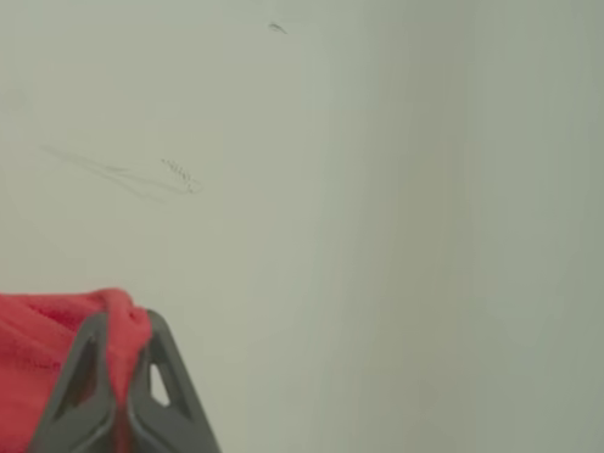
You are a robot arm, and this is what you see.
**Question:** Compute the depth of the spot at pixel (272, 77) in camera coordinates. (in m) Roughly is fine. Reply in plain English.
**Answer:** The depth is 0.43 meters.

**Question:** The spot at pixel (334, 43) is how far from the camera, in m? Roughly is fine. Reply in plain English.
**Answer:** About 0.45 meters.

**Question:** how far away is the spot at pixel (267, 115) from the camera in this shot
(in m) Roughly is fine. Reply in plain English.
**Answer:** Depth: 0.43 meters.

